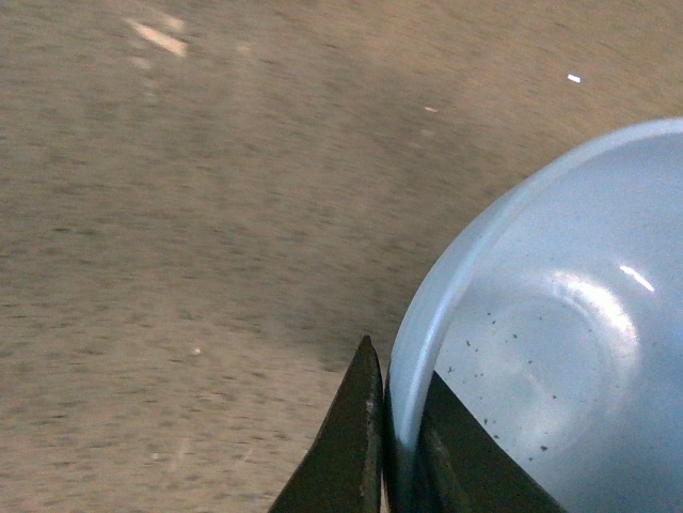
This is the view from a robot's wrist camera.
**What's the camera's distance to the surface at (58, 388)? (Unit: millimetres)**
The camera is 157 millimetres from the surface at (58, 388).

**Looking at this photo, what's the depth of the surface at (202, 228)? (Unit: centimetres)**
The camera is 18.3 centimetres from the surface at (202, 228).

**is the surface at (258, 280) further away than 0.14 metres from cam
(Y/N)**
Y

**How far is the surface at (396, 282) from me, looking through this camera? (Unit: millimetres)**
The camera is 206 millimetres from the surface at (396, 282).

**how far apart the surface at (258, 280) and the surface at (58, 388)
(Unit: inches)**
Roughly 3.3 inches in a straight line.

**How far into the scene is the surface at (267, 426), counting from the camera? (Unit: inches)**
Somewhere near 6.9 inches.

